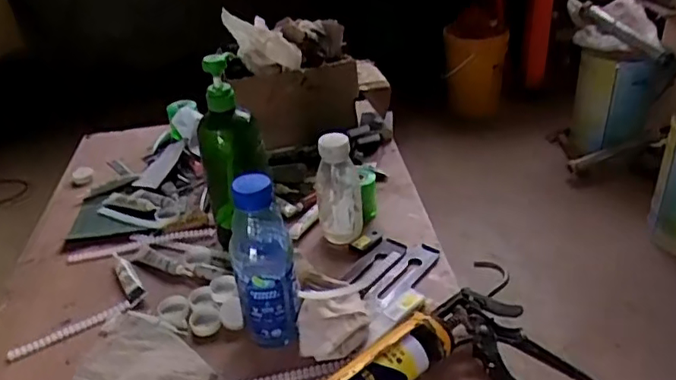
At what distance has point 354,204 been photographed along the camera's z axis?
787mm

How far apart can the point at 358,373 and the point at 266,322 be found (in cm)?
11.8

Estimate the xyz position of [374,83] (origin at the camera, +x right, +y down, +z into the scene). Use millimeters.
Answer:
(72, -208, 1159)

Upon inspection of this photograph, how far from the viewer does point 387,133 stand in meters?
1.101

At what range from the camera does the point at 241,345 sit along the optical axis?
2.158ft

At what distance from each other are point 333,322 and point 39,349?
1.115 ft

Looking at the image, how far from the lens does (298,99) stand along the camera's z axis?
102.9 cm

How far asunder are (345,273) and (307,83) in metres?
0.387

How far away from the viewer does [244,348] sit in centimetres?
65.5

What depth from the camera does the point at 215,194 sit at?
0.774 meters

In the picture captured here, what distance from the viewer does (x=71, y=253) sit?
812 mm

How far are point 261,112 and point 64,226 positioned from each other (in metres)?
0.377

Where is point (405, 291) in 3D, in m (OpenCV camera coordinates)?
(0.082, 0.122, 0.713)

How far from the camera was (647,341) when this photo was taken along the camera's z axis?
1.730m

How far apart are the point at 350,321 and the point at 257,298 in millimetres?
107

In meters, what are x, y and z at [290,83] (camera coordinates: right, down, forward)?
(-0.081, -0.182, 1.006)

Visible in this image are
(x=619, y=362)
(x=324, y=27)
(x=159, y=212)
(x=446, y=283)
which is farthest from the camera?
(x=619, y=362)

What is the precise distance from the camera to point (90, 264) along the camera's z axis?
31.07 inches

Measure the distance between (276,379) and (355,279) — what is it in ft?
0.609

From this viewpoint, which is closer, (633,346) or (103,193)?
(103,193)

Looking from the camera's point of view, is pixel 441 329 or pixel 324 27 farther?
pixel 324 27

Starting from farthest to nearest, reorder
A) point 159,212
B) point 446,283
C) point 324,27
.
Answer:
point 324,27, point 159,212, point 446,283

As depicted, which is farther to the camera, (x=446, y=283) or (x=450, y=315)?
(x=446, y=283)
